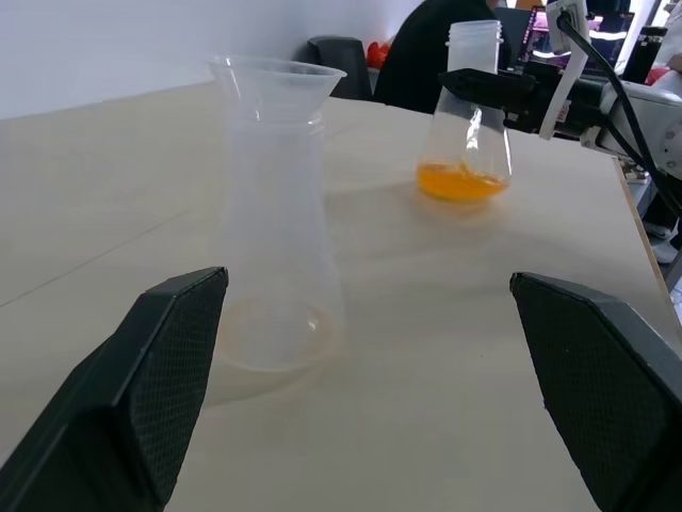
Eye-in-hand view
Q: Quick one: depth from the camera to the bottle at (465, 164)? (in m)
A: The distance between the lens and the bottle at (465, 164) is 0.370 m.
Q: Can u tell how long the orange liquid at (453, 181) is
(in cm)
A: Measured end to end, the orange liquid at (453, 181) is approximately 8.0 cm.
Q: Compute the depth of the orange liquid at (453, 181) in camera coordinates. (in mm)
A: In camera coordinates, the orange liquid at (453, 181) has a depth of 380 mm.
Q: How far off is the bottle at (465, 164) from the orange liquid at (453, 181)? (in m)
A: Measured point to point, the orange liquid at (453, 181) and the bottle at (465, 164) are 0.018 m apart.
